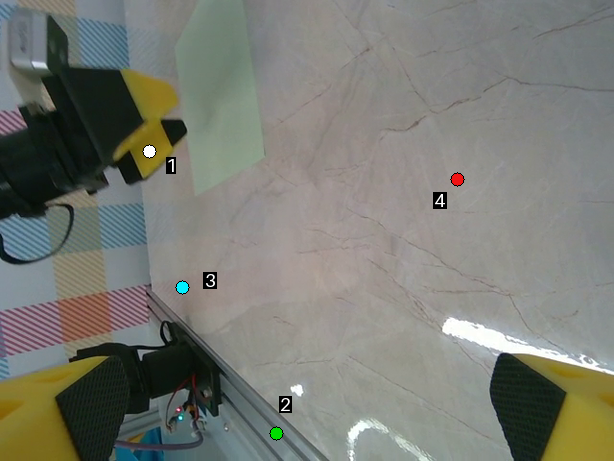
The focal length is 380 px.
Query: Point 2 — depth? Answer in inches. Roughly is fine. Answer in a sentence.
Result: That's 14 inches.
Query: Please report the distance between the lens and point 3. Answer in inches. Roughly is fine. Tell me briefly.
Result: 22 inches.
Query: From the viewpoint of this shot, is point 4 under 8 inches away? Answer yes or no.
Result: yes
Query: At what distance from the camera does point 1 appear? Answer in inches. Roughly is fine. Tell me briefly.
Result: Roughly 14 inches from the viewpoint.
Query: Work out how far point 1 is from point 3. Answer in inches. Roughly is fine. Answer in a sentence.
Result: My estimate is 11 inches.
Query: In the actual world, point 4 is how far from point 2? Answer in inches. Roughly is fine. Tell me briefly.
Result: approx 12 inches
